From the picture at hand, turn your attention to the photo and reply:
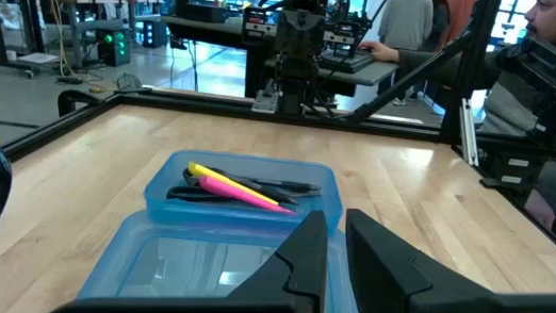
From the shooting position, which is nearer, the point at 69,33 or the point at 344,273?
the point at 344,273

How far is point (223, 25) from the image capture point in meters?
1.186

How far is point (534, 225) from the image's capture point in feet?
1.518

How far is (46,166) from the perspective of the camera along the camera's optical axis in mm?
479

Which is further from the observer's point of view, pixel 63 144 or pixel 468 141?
pixel 468 141

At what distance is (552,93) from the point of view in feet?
2.277

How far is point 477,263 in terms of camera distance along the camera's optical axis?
1.228 feet

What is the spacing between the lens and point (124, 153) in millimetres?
540

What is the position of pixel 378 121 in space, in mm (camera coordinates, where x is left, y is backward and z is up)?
(-231, -779, 79)

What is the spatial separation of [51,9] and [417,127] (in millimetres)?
4186

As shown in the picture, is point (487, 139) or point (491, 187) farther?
point (487, 139)

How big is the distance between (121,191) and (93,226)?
0.075m

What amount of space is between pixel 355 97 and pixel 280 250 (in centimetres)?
97.4

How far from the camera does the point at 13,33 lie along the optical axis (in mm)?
3703

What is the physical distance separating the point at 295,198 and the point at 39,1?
430.7 cm

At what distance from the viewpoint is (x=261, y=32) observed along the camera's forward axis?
1.813 ft

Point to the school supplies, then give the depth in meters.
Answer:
(240, 187), 0.432 meters

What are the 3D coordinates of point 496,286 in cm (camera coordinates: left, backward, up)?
(-22.8, -34.1, -13.6)
